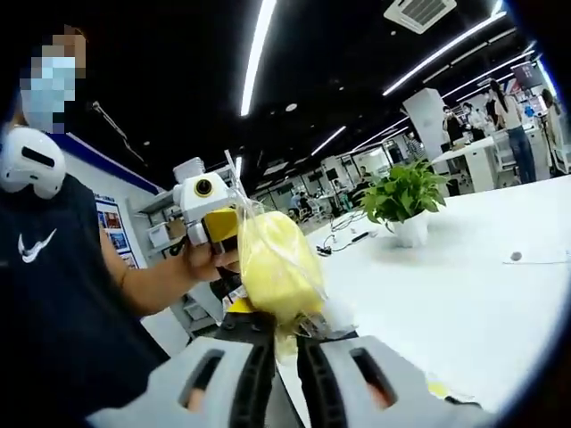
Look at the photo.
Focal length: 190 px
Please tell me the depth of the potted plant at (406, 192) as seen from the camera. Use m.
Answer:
I'd estimate 0.544 metres.
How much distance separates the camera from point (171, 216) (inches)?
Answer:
Looks like 119.7 inches.
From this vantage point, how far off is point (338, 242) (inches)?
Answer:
Point (338, 242) sits about 44.9 inches away.
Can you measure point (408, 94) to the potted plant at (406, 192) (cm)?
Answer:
About 543.7 centimetres.
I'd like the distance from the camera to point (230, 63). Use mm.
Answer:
Around 1585 millimetres.
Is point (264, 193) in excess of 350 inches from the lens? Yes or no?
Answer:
no
